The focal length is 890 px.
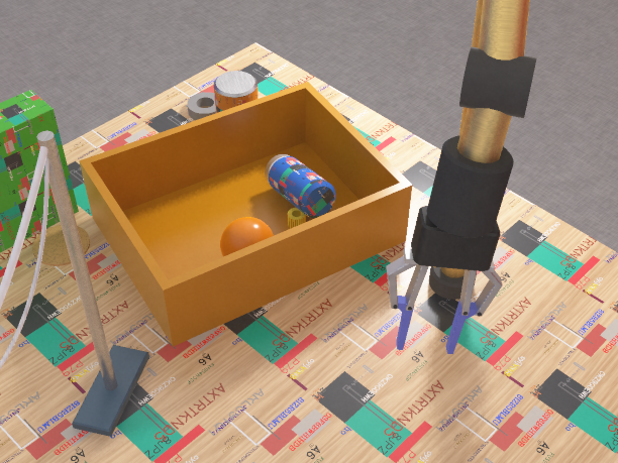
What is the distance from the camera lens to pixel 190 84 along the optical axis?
168.9 cm

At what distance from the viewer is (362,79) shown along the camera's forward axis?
2.828 metres

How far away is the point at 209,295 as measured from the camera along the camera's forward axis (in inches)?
48.24

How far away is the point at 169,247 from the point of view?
1.385m

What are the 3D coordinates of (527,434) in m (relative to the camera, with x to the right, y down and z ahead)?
(0.285, 0.264, 1.153)

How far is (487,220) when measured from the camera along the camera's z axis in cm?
81.6

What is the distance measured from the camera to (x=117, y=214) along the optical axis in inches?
49.95

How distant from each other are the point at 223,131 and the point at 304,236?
288 mm

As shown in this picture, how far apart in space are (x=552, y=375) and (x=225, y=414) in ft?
1.472

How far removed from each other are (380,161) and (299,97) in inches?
8.69

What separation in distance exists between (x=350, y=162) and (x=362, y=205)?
172 mm

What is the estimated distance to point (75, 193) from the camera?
4.841ft

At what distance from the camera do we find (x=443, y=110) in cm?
271.6

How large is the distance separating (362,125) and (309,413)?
2.014 ft

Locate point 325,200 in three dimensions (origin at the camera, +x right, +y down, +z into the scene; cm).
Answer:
(2.6, -4.8, 137.2)

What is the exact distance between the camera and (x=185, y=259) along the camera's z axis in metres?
1.367

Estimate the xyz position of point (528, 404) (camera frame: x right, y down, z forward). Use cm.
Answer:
(29.4, 23.3, 118.5)
